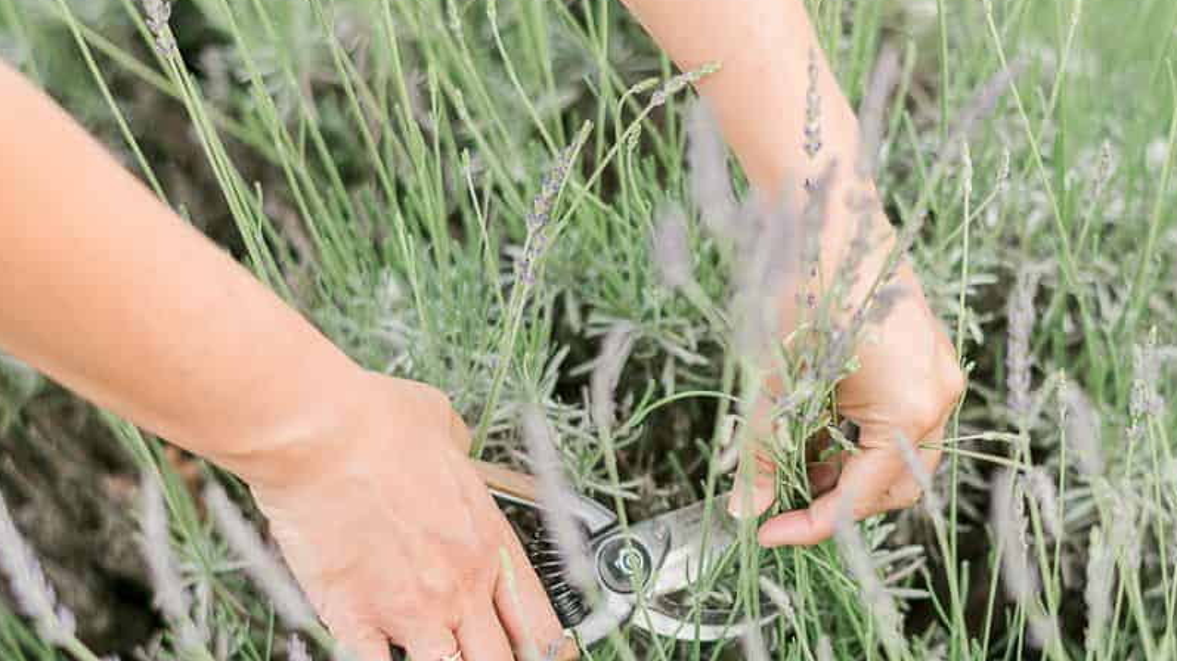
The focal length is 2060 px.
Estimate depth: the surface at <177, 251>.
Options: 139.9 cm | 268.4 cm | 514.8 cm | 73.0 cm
73.0 cm
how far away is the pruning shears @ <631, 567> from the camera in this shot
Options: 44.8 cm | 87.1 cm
87.1 cm
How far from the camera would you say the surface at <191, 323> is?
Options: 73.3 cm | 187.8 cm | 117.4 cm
73.3 cm
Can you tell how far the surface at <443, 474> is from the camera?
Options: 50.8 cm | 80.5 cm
80.5 cm
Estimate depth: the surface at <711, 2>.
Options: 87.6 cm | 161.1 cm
87.6 cm
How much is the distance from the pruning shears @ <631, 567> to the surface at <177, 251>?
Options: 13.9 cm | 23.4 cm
23.4 cm
